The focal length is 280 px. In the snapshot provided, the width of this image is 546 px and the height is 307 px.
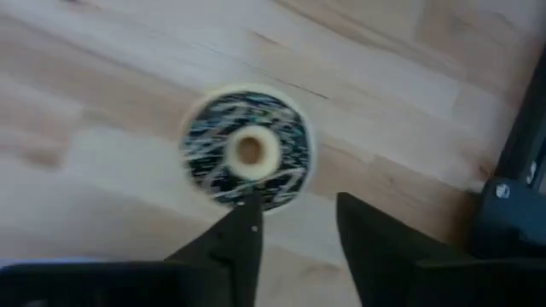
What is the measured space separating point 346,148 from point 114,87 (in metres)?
0.159

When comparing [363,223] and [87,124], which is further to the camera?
[87,124]

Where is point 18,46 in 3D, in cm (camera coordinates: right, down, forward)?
(-15.2, -6.5, 16.4)

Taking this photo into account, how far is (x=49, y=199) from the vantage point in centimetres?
17.2

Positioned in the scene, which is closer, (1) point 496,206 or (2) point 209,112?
(2) point 209,112

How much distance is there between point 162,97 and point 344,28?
13.2cm

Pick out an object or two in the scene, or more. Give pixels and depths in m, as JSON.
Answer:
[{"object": "blurred blue-iced donut", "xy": [247, 158], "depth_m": 0.163}]

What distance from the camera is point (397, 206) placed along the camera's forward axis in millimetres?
208

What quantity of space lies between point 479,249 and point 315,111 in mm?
149

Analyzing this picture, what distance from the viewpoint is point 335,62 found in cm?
19.3

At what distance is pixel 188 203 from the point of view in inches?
7.30

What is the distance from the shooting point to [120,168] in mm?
178

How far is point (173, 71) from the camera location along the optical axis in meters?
0.178

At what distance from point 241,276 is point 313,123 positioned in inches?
5.56

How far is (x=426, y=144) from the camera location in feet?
0.683

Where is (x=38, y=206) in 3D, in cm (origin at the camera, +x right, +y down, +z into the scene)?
(-14.7, 3.2, 17.2)

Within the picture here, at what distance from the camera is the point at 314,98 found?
0.193 metres
